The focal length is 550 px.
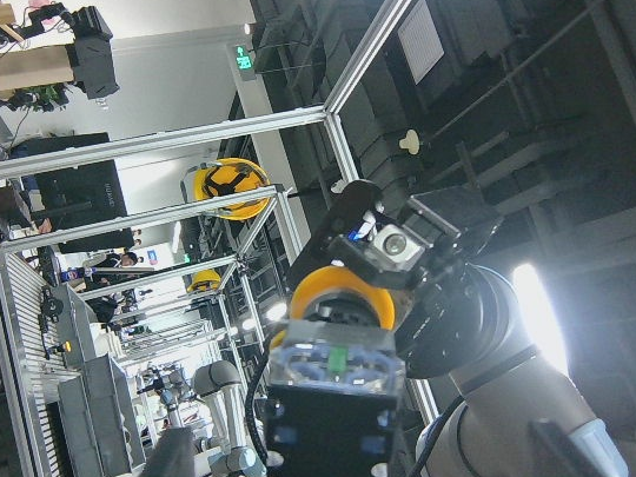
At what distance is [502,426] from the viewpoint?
1.295 feet

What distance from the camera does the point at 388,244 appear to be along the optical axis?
0.252 m

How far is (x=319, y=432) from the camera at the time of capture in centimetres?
24.8

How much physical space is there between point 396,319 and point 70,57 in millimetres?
2136

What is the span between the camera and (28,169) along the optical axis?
3.946 feet

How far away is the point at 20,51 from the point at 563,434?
2.314m

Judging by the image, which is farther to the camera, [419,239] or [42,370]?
[42,370]

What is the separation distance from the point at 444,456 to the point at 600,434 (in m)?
0.135

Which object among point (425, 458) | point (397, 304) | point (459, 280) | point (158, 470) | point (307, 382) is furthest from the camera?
point (425, 458)

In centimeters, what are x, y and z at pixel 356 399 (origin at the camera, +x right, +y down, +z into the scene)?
(1.7, 7.2, 24.3)

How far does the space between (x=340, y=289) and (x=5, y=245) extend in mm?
1732

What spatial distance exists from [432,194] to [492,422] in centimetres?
20.9

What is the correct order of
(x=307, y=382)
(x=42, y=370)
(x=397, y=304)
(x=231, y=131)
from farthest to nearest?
(x=42, y=370) → (x=231, y=131) → (x=397, y=304) → (x=307, y=382)

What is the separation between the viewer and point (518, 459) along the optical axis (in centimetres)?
39.1

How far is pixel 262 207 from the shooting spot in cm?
205.8

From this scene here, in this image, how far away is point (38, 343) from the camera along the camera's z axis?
184.3 centimetres

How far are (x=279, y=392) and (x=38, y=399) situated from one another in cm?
164.4

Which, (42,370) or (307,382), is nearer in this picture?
(307,382)

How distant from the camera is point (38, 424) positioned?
1.551 meters

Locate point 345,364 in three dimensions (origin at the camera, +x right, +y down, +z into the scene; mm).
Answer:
(13, 57, 247)

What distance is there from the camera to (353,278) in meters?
0.305

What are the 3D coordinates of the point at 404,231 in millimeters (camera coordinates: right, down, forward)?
(40, -3, 250)

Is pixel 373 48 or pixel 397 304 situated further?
pixel 373 48
